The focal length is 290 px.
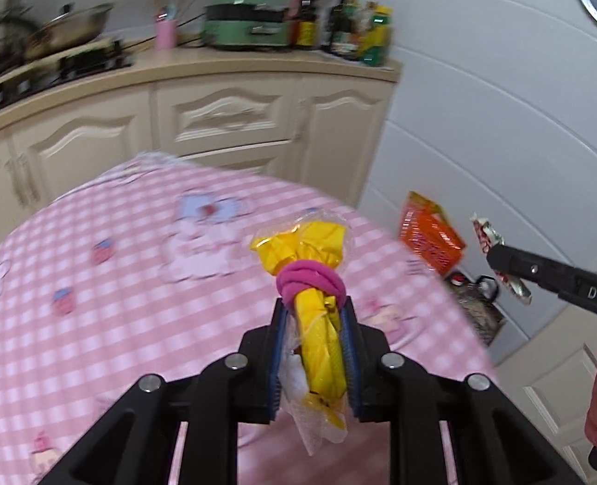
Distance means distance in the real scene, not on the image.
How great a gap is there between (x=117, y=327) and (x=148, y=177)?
213 millimetres

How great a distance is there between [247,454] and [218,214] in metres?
0.23

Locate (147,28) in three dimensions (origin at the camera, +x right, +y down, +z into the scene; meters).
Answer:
(-0.608, -0.830, 0.768)

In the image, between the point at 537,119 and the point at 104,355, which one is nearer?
the point at 104,355

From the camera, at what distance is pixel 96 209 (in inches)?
10.74

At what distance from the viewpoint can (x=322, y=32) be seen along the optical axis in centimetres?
90.1

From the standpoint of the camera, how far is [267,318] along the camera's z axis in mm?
218

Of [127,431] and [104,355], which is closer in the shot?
[127,431]

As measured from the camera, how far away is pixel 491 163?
0.69 metres

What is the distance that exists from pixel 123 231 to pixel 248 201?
0.14m

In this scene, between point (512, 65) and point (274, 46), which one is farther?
point (274, 46)

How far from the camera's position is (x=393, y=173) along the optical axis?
3.465ft

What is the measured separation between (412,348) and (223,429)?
0.645 feet

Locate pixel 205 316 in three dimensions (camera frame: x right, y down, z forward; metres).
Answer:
(-0.072, 0.058, 0.210)

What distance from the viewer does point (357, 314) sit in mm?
230

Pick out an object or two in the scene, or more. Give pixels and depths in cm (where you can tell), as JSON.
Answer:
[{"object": "pink checked table", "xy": [100, 295], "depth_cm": 20.2}, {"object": "pink band", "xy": [309, 282]}, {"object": "green wrapper", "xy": [485, 235], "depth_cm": 16.8}]

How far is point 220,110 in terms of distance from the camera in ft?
2.22

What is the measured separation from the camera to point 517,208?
0.66m
